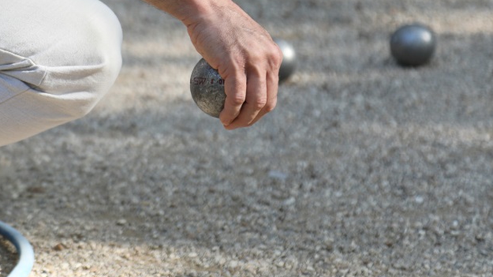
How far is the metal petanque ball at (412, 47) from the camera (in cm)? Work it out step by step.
Edges: (389, 45), (436, 45)
Real size ≈ 6.0 cm
Size in pixels = 436 − 389 = 47 px
Focal length ≈ 2530 px
Distance from the camera = focal length × real size / size in pixels = 2530 × 6.0 / 47 = 323.0 cm
